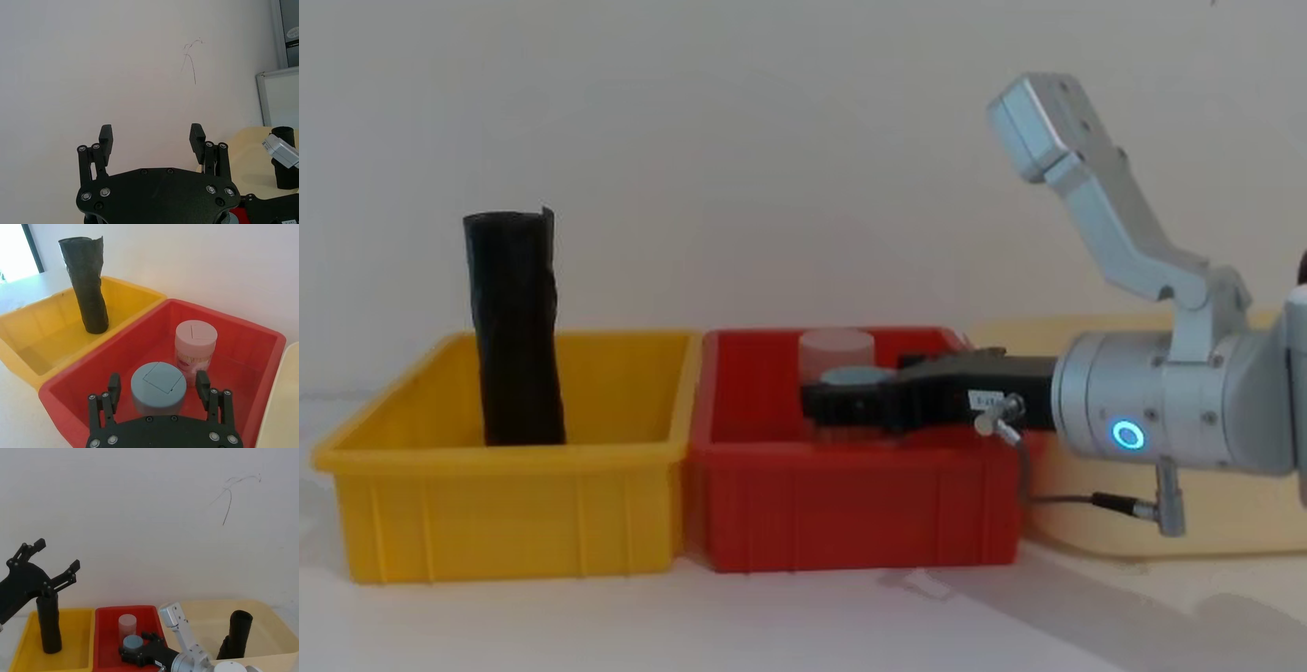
Does the spot at (72,231) lie farther from the camera than the pale pink capped cylinder at (196,345)?
(A) No
(B) Yes
(B) Yes
Tell me the distance between the spot at (75,358) and the red bin at (233,331).
(A) 21.3 cm
(B) 36.4 cm
(A) 21.3 cm
Which is farther away in this picture, the grey-capped cylinder at (159,387) or the red bin at (233,331)?
(A) the red bin
(B) the grey-capped cylinder
(A) the red bin
the spot at (200,330) or the spot at (72,353) nearer to camera
(A) the spot at (72,353)
(B) the spot at (200,330)
(B) the spot at (200,330)
i need the depth for the spot at (223,290)
(A) 31.2 cm
(B) 48.2 cm
(C) 20.2 cm
(A) 31.2 cm
